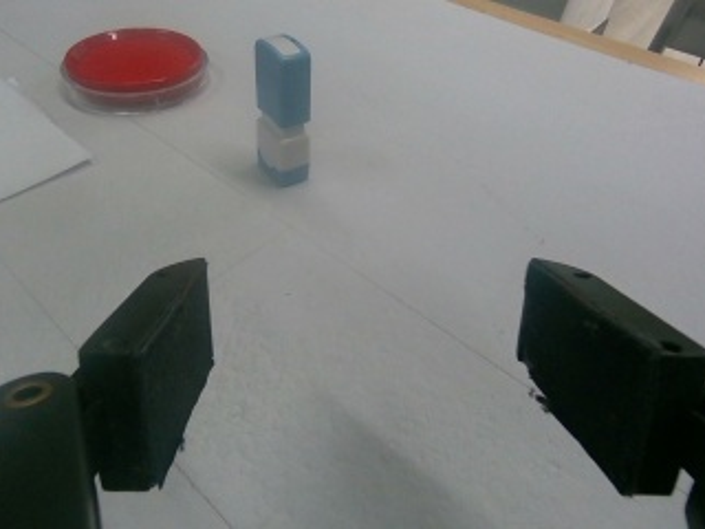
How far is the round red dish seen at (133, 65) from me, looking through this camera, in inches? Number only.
10.3

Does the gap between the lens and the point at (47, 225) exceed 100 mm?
Yes.

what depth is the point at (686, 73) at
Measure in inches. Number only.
15.9

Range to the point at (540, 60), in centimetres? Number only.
34.1

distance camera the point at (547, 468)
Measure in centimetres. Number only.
14.3

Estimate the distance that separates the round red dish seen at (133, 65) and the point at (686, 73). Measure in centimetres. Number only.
42.0

